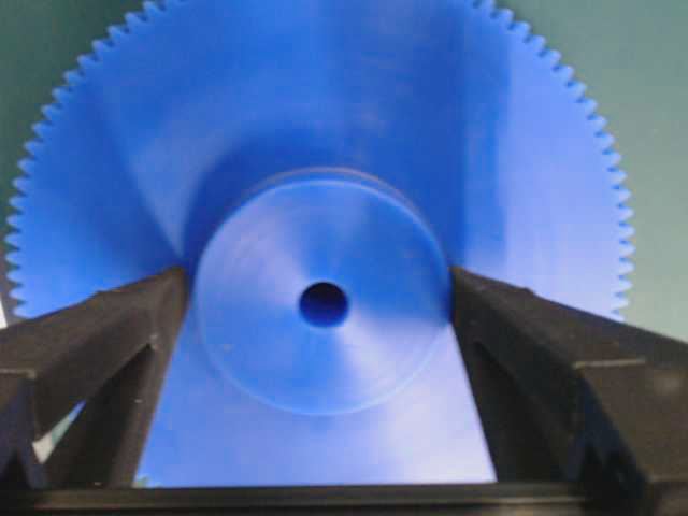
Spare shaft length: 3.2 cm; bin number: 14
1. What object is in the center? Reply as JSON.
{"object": "gear"}
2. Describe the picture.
A blue toothed gear with a raised round hub and a dark center hole sits between the black jaws of a gripper, over a dark green surface.
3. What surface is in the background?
A plain dark green surface
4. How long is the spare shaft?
3.2 cm
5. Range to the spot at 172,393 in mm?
Approx. 186 mm
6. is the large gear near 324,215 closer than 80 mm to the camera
No
